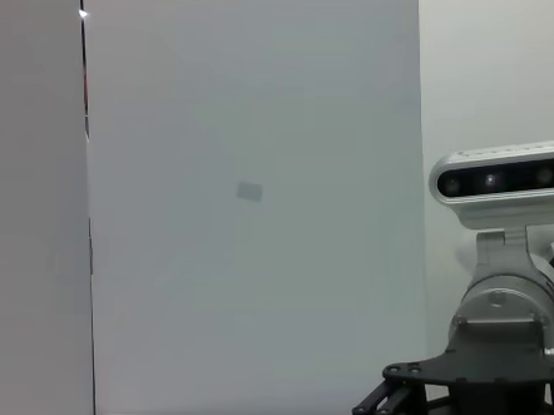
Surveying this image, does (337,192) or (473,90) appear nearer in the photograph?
(337,192)

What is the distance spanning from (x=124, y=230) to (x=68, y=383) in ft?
0.63

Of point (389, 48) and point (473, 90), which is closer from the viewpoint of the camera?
point (389, 48)

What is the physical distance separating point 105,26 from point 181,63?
0.11m

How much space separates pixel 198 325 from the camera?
92.1 centimetres

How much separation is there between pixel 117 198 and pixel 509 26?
111.5cm

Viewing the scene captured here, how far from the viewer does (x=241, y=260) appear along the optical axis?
2.979ft

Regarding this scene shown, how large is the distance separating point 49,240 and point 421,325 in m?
0.43

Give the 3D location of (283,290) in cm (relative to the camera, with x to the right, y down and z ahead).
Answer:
(0.8, 9.8, 89.7)

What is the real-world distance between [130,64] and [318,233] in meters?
0.31

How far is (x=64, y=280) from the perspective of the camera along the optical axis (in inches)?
35.11

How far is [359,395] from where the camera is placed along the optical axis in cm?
87.6

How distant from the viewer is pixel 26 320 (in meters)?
0.82

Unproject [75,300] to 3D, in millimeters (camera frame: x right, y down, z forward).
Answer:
(-242, 112, 916)

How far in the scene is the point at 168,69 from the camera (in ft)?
3.02

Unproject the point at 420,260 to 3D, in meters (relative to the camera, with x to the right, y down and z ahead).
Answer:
(0.162, 0.060, 0.863)

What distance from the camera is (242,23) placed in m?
0.90

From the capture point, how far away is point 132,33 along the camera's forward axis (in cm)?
92.8

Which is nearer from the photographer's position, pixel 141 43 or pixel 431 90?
pixel 141 43

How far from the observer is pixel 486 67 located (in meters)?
1.72

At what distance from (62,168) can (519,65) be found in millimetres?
1164
